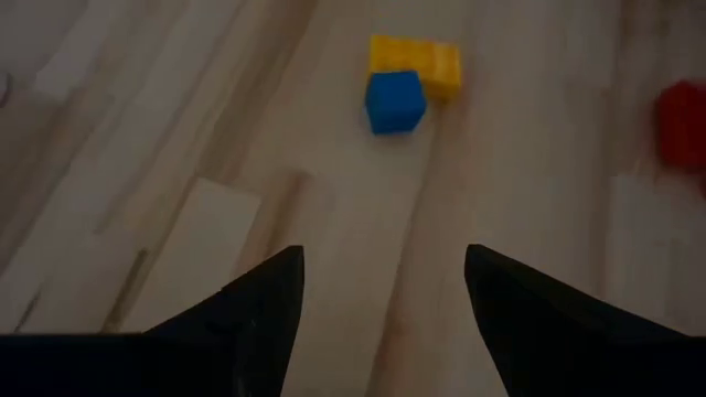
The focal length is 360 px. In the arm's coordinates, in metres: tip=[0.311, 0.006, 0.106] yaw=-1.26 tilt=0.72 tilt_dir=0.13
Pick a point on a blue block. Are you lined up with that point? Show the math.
Blue block: pixel (395, 100)
Spot straight below the gripper: (344, 299)
Error right in the picture ≈ 0.026 m
Error up in the picture ≈ 0.116 m
Picture right, in the arm's axes = (cos(yaw), sin(yaw)) = (cos(-1.26), sin(-1.26)) = (0.306, -0.952)
Picture up, in the arm's axes = (-sin(yaw), cos(yaw)) = (0.952, 0.306)
Move = error right × picture right + error up × picture up = 0.026 × (0.306, -0.952) + 0.116 × (0.952, 0.306) = (0.118, 0.011) m
New position = tip + move = (0.311, 0.006) + (0.118, 0.011) = (0.429, 0.017) m
Distance to move = √(0.118² + 0.011²) = 0.119 m
Lined up (within 0.02 m)? 0.119 ≥ 0.02, so no
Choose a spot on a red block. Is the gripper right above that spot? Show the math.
Red block: pixel (682, 98)
Spot straight below the gripper: (344, 299)
Error right in the picture ≈ 0.249 m
Error up in the picture ≈ 0.145 m
Picture right, in the arm's axes = (cos(yaw), sin(yaw)) = (cos(-1.26), sin(-1.26)) = (0.306, -0.952)
Picture up, in the arm's axes = (-sin(yaw), cos(yaw)) = (0.952, 0.306)
Move = error right × picture right + error up × picture up = 0.249 × (0.306, -0.952) + 0.145 × (0.952, 0.306) = (0.214, -0.193) m
New position = tip + move = (0.311, 0.006) + (0.214, -0.193) = (0.525, -0.187) m
Distance to move = √(0.214² + (-0.193)²) = 0.288 m
Lined up (within 0.02 m)? 0.288 ≥ 0.02, so no
